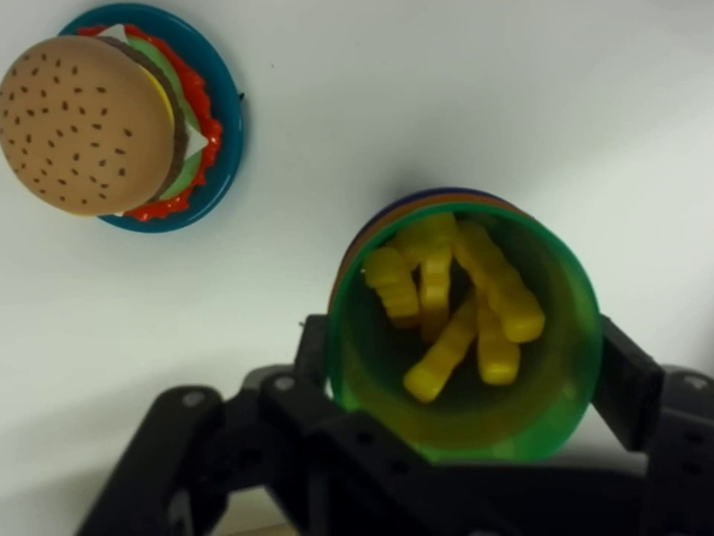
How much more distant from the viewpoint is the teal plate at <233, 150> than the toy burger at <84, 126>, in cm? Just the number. 5.6
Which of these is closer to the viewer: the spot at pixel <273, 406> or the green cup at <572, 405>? spot at pixel <273, 406>
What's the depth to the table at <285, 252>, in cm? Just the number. 26.9
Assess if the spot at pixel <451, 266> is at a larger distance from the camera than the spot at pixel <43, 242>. No
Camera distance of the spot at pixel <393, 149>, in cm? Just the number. 24.9
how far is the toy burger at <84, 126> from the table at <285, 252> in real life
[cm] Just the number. 10.8
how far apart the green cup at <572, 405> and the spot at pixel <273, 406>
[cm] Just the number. 8.9
